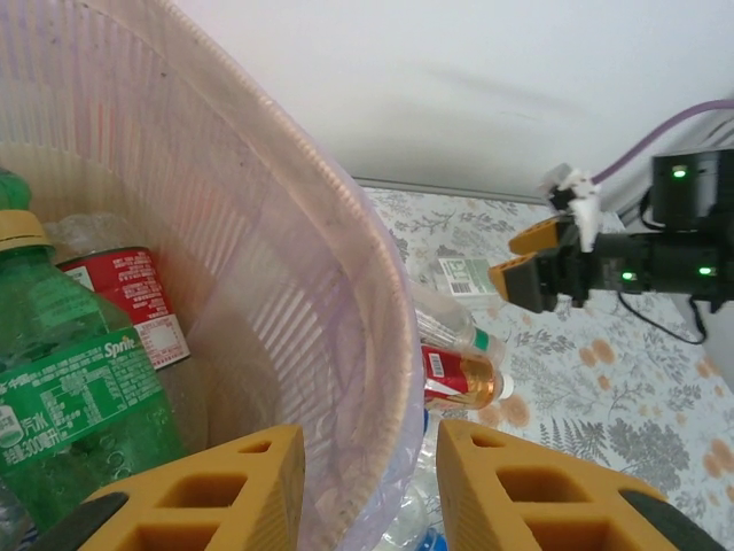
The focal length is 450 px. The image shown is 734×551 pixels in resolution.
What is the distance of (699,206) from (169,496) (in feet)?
1.377

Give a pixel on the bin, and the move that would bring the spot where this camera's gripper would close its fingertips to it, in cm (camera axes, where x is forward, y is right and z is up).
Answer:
(345,288), offset (5.0, -0.7, 3.1)

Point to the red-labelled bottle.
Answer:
(132,303)

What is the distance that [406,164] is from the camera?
69.8 cm

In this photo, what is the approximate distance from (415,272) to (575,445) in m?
0.281

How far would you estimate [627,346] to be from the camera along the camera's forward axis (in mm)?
680

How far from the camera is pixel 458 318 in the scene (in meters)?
0.500

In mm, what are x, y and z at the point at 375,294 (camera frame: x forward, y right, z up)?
(134, 4, -6)

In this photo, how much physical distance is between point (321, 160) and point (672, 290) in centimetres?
38.9

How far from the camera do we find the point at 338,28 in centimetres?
48.2

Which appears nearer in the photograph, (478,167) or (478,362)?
(478,362)

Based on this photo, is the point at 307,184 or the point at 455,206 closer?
the point at 307,184

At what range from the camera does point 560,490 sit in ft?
0.227

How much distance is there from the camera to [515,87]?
623 mm

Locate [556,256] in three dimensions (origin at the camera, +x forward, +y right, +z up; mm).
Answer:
(419, 181, 18)

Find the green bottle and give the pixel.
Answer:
(69,392)

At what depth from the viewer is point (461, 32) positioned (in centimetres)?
52.5

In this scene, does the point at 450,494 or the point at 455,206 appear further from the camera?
the point at 455,206

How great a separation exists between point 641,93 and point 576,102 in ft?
0.383

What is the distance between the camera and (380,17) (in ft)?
1.589
